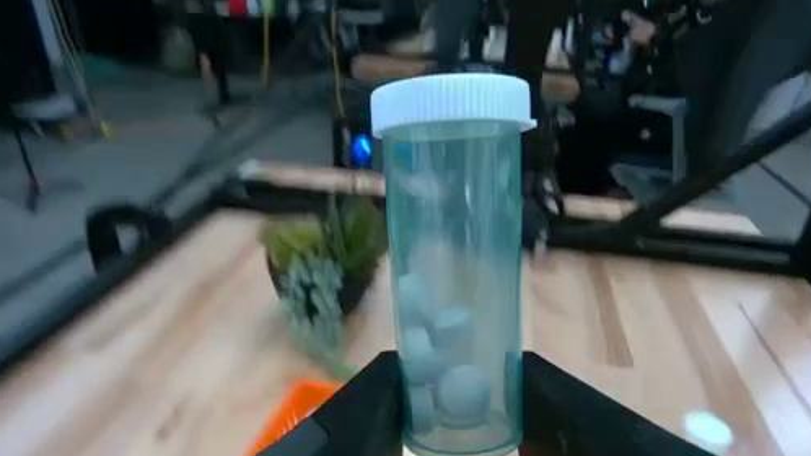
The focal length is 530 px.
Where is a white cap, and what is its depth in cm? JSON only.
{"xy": [468, 95], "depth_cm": 7.8}
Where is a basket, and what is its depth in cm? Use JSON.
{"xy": [305, 396], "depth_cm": 32.5}
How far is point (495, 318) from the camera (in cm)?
8.7
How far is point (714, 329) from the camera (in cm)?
50.6
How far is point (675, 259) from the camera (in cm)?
62.3
